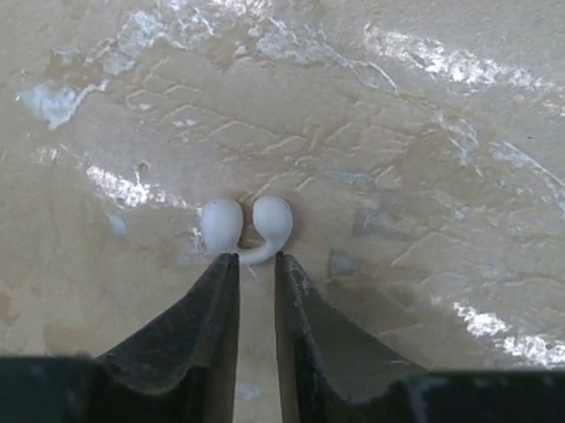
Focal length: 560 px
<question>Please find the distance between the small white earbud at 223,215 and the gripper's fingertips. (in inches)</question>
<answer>1.2 inches</answer>
